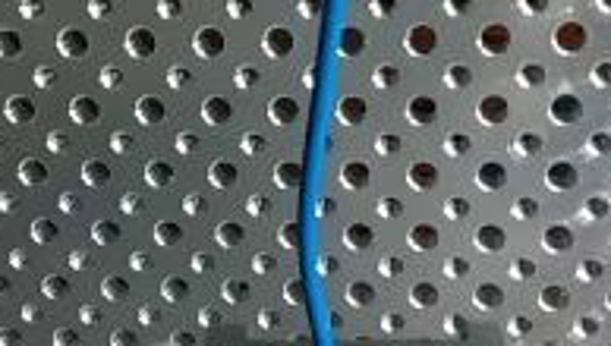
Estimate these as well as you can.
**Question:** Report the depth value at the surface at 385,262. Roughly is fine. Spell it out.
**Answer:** Twenty-nine centimetres.

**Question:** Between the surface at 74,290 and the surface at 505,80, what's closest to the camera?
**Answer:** The surface at 505,80.

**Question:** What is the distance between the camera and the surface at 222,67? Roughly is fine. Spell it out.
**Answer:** Twenty-seven centimetres.

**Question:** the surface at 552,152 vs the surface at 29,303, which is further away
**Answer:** The surface at 29,303.

